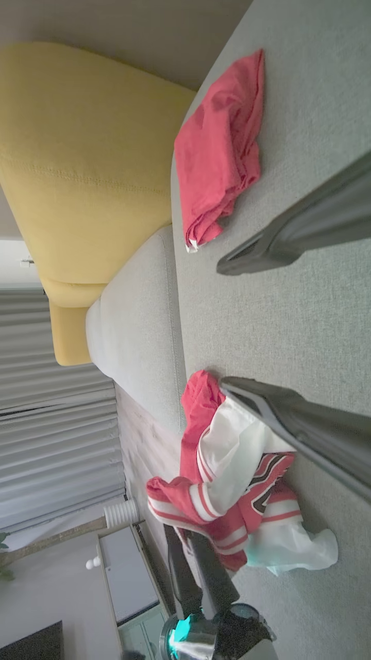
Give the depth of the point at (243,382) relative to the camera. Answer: 0.10 meters
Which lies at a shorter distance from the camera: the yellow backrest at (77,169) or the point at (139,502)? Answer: The yellow backrest at (77,169)
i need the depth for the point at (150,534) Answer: 2.49 meters
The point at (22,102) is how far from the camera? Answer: 0.43 meters
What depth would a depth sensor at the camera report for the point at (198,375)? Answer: 0.35 meters
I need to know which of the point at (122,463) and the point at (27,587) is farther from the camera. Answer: The point at (122,463)
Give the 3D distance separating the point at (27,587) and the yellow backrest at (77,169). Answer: 3.59 meters
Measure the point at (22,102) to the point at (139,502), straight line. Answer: 3.35 meters
